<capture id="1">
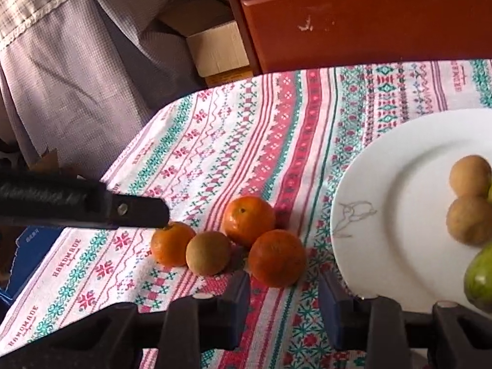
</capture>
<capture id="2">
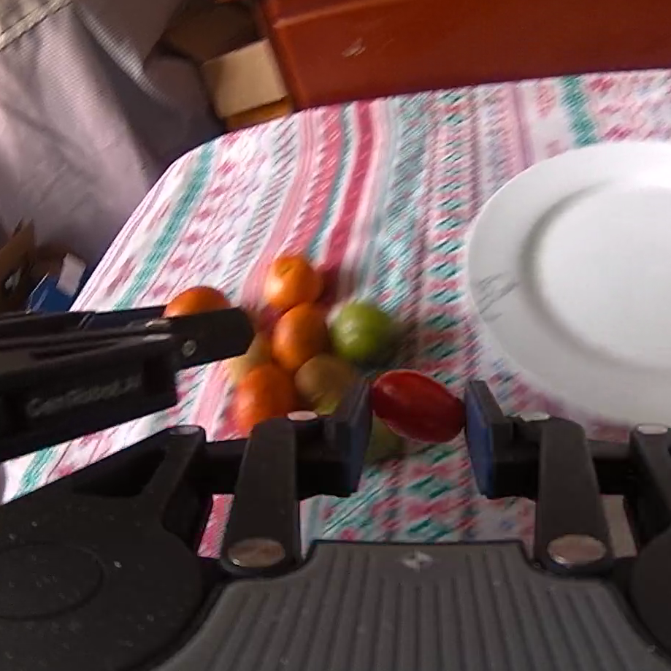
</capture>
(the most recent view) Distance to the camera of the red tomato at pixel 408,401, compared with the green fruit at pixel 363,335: closer.
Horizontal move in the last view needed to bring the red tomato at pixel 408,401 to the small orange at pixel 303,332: left.
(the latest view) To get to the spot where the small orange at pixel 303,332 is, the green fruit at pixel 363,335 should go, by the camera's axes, 3 centimeters left, 0 centimeters up and 1 centimeter forward.
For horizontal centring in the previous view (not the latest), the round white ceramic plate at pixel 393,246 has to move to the left.
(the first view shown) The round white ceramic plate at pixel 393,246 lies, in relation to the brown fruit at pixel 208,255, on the right side of it in the image.
